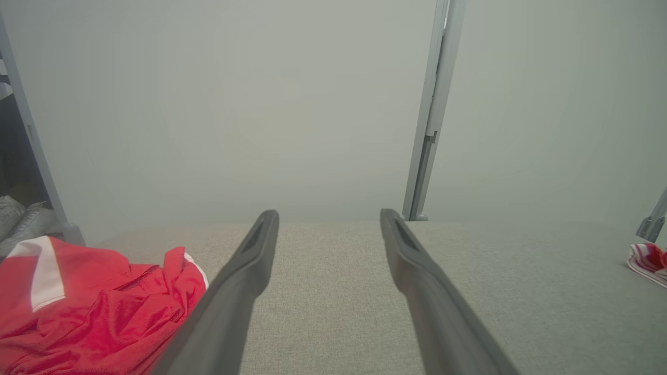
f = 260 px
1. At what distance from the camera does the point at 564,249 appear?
Somewhere near 41cm.
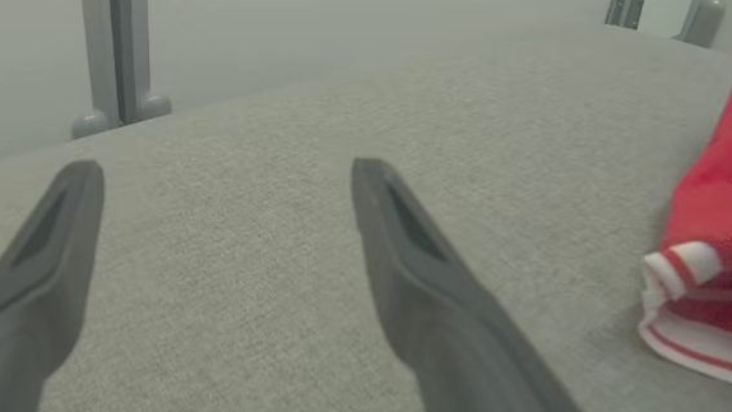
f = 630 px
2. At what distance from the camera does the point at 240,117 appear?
Somewhere near 35cm.
